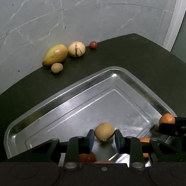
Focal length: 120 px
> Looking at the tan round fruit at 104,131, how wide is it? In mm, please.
29 mm.
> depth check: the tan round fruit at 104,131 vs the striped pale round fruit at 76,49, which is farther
The striped pale round fruit.
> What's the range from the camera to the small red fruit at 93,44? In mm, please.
309 mm.
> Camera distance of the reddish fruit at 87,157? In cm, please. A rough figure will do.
15 cm.
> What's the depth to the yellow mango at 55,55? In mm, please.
241 mm.
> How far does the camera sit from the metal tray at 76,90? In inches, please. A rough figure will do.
9 in.
